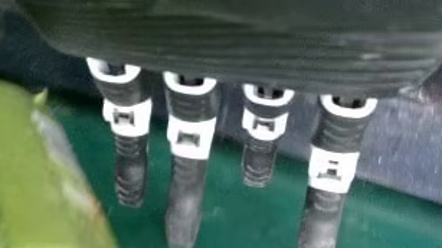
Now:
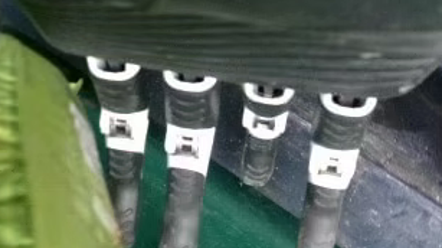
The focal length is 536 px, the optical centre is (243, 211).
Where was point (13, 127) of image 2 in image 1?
out of view
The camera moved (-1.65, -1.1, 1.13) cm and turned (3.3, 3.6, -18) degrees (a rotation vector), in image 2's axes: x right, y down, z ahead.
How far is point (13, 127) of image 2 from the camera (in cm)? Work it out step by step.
Same point in image 1: out of view, so can't triangulate
Estimated depth ≈ 10.1 cm
